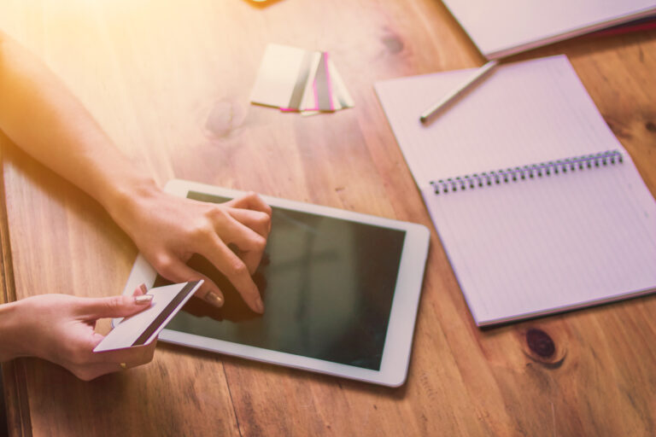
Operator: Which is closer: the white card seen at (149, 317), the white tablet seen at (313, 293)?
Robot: white card
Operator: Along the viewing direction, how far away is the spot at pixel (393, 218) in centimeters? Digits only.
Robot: 50.9
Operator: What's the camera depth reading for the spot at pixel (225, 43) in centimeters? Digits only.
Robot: 58.9
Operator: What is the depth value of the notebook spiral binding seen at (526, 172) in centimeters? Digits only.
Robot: 52.9
